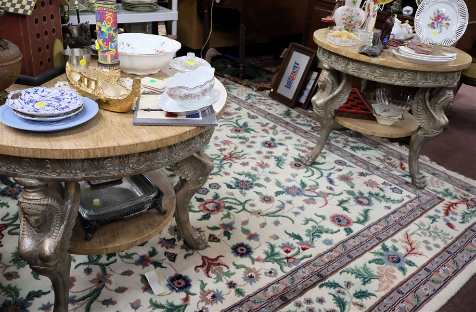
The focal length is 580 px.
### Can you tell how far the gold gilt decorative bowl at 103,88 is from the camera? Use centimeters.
Looks like 167.1 centimeters.

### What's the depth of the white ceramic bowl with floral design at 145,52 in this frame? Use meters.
Looks like 1.924 meters.

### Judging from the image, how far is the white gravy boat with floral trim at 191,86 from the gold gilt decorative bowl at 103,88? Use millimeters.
~258 millimeters

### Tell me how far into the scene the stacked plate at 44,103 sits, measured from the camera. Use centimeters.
The camera is 146.4 centimeters from the stacked plate at 44,103.

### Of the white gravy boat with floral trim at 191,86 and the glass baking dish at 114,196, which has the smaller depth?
The white gravy boat with floral trim is closer.

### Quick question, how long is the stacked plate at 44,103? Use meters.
My estimate is 0.195 meters.

